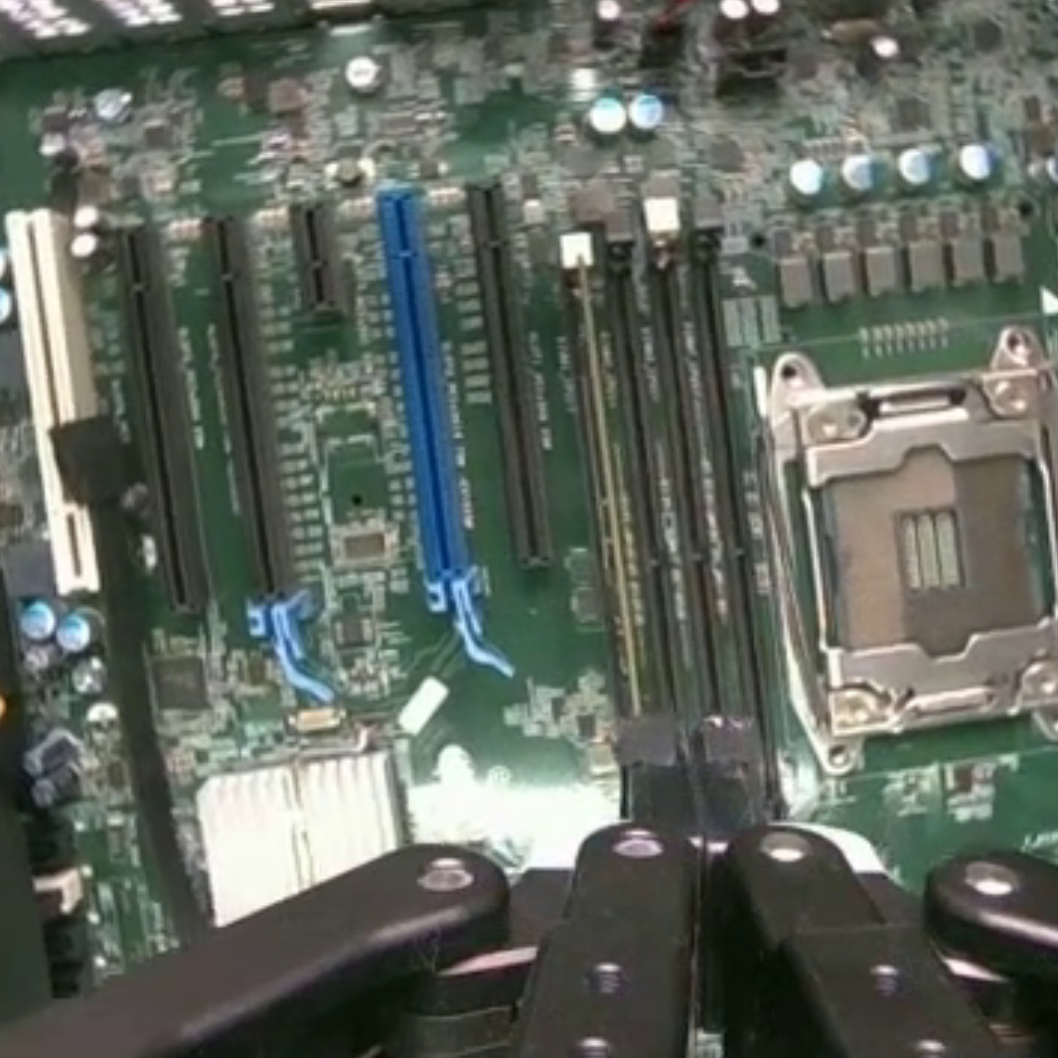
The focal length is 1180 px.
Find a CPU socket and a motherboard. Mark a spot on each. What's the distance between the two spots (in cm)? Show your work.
CPU socket: pixel (922, 496), depth: about 28.3 cm
Motherboard: pixel (585, 356), depth: about 27.2 cm
Offset in the image plane: about 8.8 cm
Depth offset = 28.3 - 27.2 = 1.1 cm
Distance = sqrt(offset in the image plane^2 + depth offset^2) = sqrt(8.8^2 + 1.1^2) = 8.9 cm
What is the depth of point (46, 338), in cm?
26.1
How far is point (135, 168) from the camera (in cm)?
27.4
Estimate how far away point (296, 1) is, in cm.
26.1
